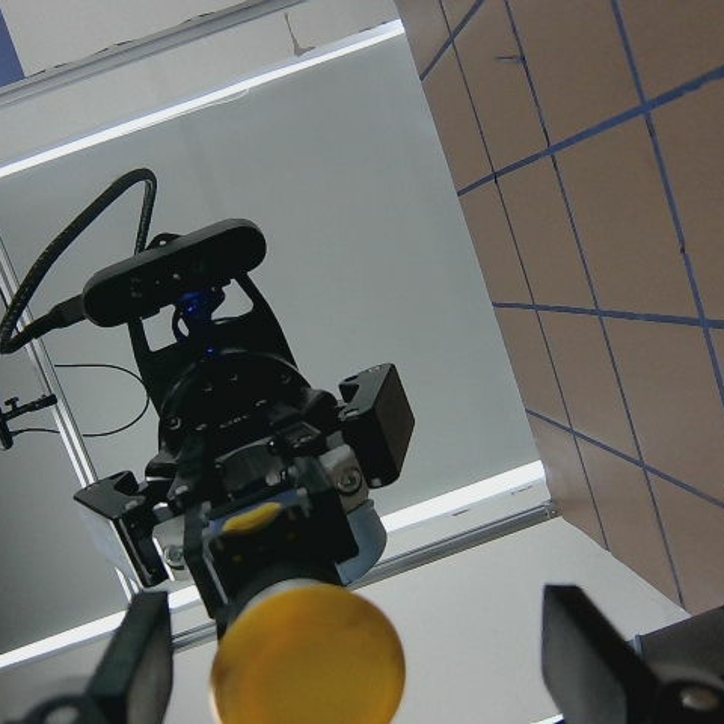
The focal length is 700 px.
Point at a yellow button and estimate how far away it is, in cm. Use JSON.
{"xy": [309, 656], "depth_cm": 12.8}
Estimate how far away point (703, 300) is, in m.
0.748
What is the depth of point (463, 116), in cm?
124.0
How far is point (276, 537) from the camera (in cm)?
17.3
